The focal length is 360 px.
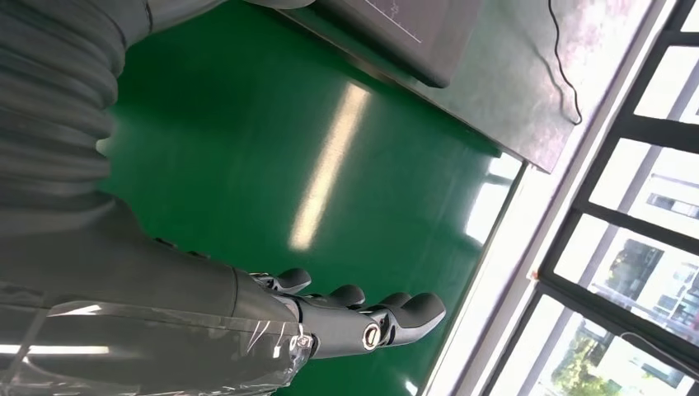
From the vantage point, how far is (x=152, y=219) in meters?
0.299

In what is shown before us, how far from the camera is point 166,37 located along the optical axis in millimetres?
261
